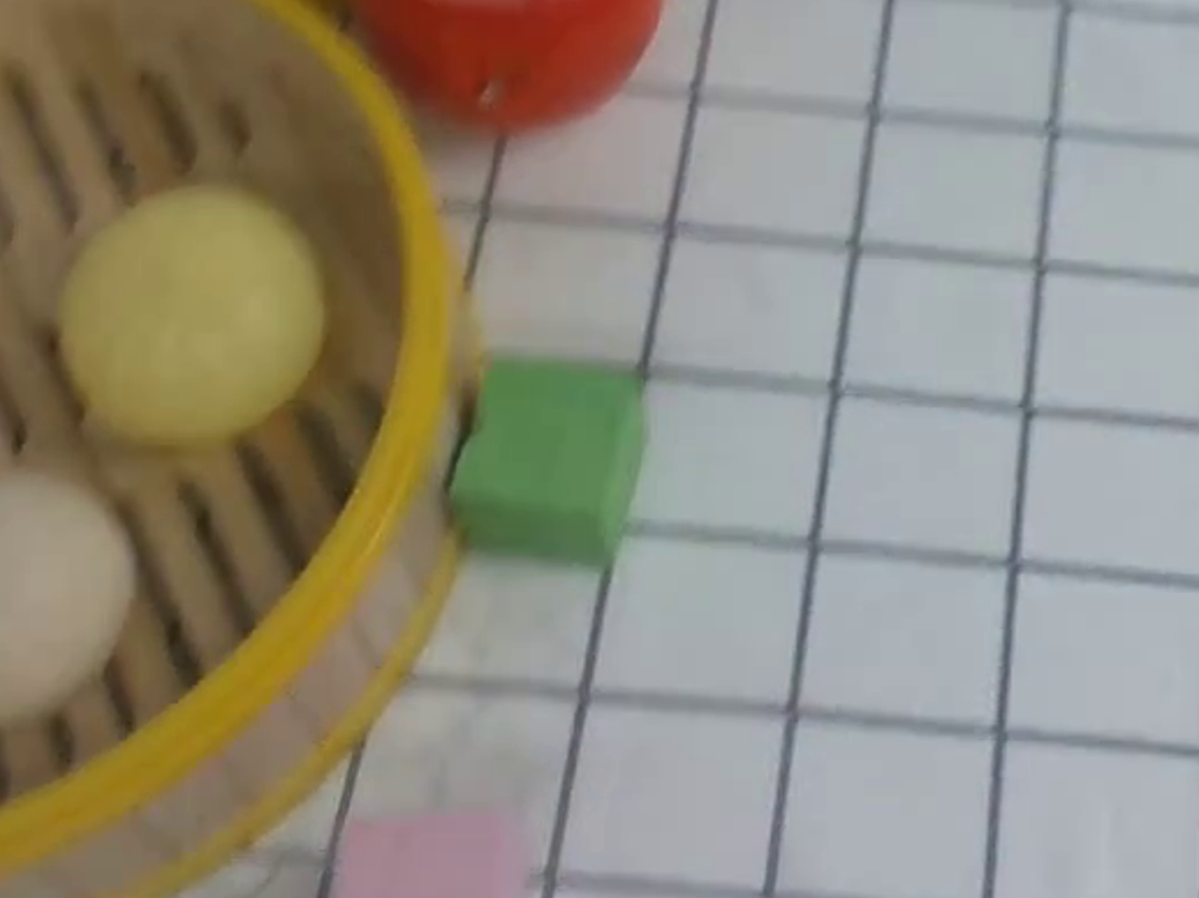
Q1. I'm curious, is the yellow bun located at [188, 295] wider than 7.6 cm? Return JSON.
A1. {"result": false}

Q2. To be centred horizontally in the shot, must the yellow bun located at [188, 295] move to the right or to the left? Return JSON.
A2. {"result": "right"}

